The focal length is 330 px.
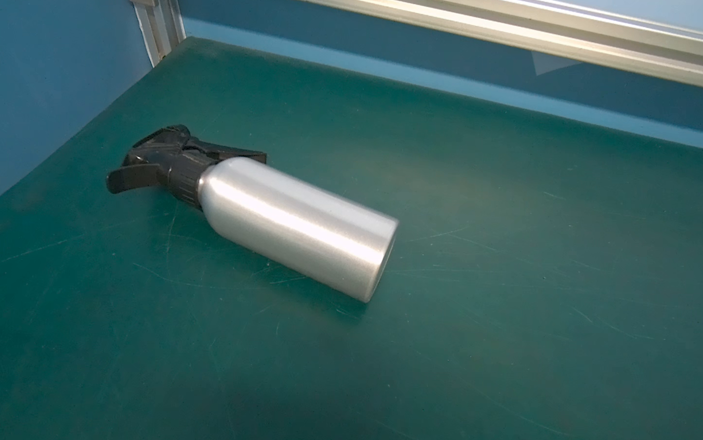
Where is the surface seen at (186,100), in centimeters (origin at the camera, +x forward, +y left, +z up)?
(30.8, 14.8, 9.7)

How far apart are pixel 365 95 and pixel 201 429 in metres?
0.31

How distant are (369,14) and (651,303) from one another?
1.008 feet

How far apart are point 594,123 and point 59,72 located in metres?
0.51

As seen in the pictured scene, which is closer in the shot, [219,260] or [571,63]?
[219,260]

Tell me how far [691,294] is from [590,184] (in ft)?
0.36

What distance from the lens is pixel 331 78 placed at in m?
0.37

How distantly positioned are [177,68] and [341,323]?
11.91 inches

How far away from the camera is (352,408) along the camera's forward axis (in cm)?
14.8

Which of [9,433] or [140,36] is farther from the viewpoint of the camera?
[140,36]

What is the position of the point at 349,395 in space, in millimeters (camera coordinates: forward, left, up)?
(152, 1, -81)

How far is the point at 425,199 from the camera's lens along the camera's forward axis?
0.853 ft

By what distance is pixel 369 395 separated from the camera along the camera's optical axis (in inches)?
6.03

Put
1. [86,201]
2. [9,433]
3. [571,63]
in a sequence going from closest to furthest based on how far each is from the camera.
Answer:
[9,433], [86,201], [571,63]

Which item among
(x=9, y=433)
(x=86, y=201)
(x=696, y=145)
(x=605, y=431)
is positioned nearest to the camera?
(x=9, y=433)

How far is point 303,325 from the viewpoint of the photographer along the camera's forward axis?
0.17 m

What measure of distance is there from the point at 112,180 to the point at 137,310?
0.229 ft

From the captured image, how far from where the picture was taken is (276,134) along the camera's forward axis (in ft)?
0.95

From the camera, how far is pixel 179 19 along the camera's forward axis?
0.38m

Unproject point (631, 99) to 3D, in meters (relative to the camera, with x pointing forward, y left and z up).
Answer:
(0.363, -0.284, 0.110)

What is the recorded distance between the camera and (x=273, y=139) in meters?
0.28

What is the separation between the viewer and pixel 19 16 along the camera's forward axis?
0.26 metres

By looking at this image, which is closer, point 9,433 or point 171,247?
point 9,433
